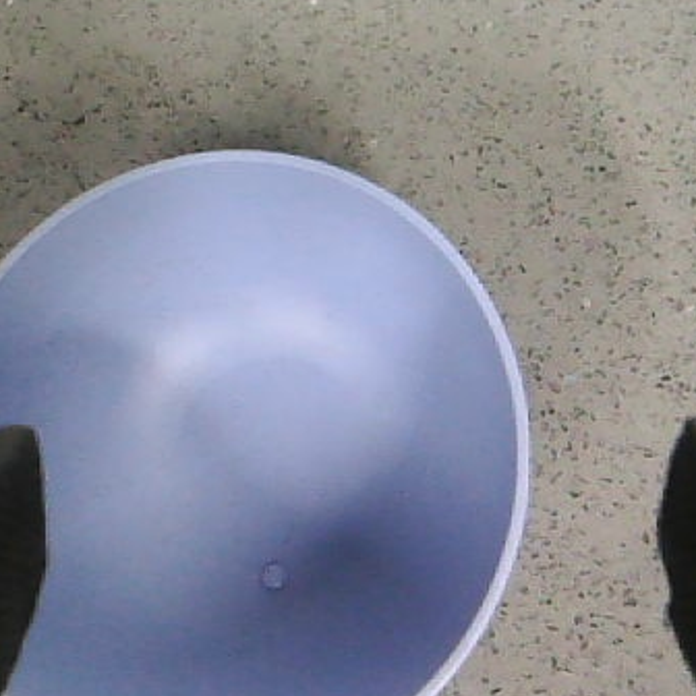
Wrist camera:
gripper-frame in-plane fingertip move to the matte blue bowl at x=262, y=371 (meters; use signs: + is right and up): [-0.031, -0.085]
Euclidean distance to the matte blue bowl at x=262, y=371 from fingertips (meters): 0.205
